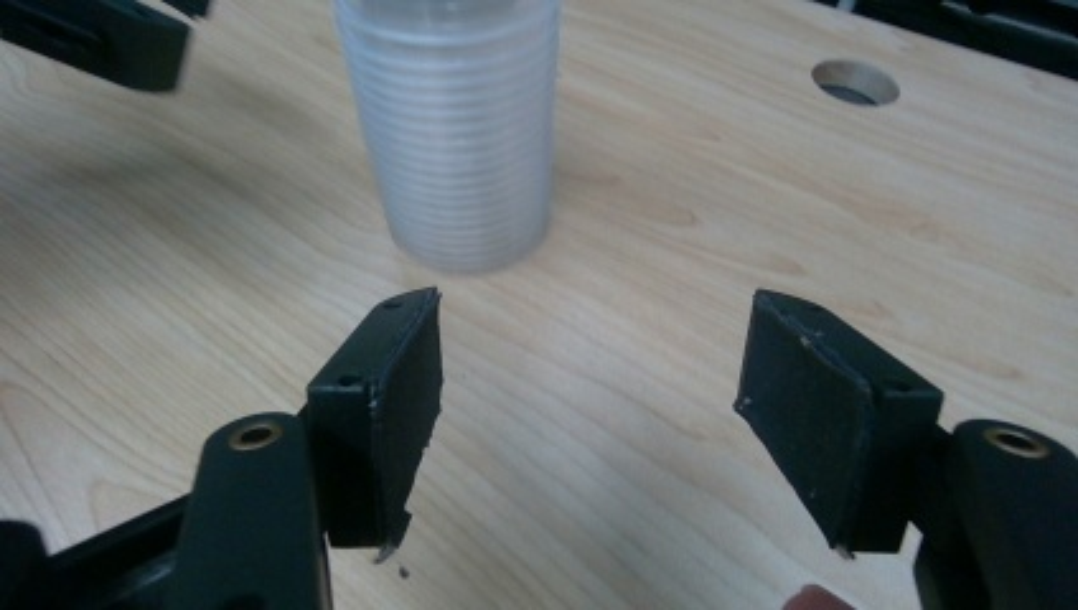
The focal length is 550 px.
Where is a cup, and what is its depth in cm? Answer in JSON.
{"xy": [451, 59], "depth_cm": 15.5}
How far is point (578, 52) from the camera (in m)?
0.335
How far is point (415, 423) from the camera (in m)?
0.083
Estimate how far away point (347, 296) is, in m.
0.219
